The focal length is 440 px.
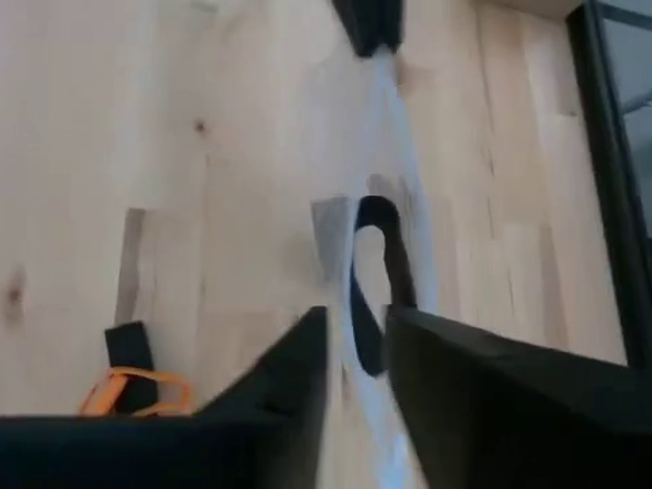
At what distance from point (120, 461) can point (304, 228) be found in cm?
25.0

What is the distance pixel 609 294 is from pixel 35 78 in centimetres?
42.7

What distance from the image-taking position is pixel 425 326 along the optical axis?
8.6 centimetres

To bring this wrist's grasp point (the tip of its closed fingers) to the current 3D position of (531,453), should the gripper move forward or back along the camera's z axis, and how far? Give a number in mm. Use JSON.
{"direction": "back", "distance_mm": 61}

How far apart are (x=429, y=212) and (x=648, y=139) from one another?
159.0cm

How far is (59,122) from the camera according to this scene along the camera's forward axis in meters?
0.253

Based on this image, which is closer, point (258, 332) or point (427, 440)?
point (427, 440)

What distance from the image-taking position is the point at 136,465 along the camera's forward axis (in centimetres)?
3.5

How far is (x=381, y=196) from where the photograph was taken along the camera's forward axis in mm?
295

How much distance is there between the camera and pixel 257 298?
262mm

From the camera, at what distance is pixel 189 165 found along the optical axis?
271 millimetres

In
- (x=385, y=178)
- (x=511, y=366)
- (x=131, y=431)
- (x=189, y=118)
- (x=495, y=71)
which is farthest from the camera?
(x=495, y=71)

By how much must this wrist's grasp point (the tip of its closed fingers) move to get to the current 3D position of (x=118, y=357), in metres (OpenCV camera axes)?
(-0.114, 0.039, 0.113)

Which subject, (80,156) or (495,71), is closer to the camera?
(80,156)

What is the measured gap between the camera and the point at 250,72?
0.300 m

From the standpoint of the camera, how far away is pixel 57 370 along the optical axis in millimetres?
221

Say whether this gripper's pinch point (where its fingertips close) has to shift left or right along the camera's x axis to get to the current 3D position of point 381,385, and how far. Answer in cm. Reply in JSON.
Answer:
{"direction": "right", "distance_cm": 2.7}

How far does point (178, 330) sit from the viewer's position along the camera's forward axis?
24.4 centimetres

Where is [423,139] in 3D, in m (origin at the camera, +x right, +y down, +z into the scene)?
(0.072, -0.078, 0.330)

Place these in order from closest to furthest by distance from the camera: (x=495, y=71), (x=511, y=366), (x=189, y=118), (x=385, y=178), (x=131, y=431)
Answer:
1. (x=131, y=431)
2. (x=511, y=366)
3. (x=189, y=118)
4. (x=385, y=178)
5. (x=495, y=71)

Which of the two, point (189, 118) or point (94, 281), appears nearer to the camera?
point (94, 281)

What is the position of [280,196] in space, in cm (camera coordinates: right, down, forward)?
(-2.9, -3.1, 28.4)

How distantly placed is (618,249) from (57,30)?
1.406 feet

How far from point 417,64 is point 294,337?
318 mm

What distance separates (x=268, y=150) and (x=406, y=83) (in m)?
0.127

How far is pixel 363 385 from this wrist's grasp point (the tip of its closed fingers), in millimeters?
173

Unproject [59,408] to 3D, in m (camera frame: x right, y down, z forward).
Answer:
(-0.136, 0.083, 0.217)
